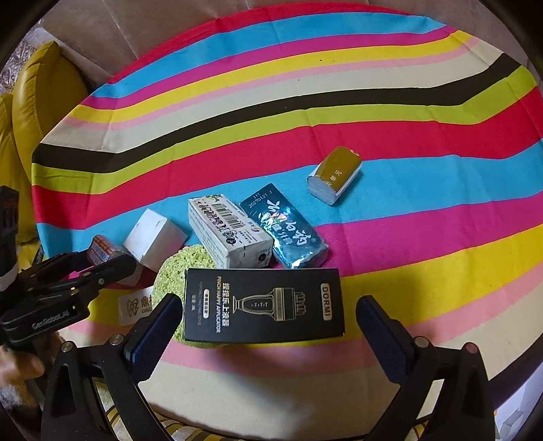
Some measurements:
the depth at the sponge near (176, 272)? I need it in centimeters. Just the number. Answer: 14.1
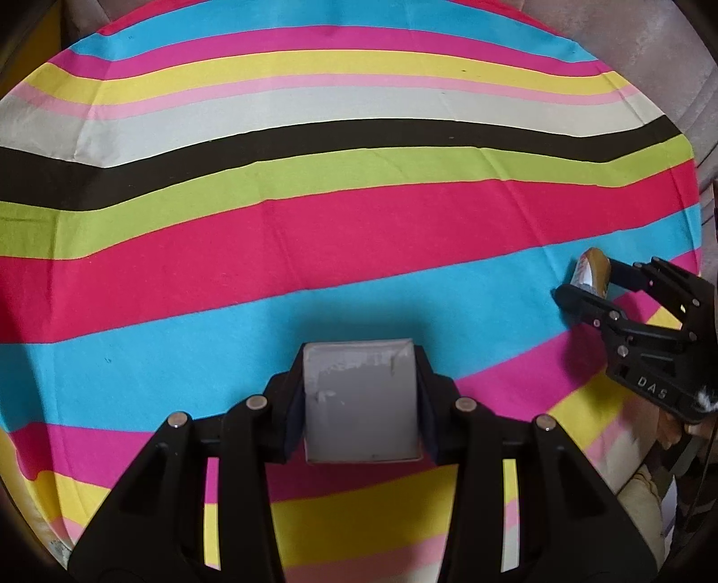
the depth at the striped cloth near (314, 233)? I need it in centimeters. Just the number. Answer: 15.7
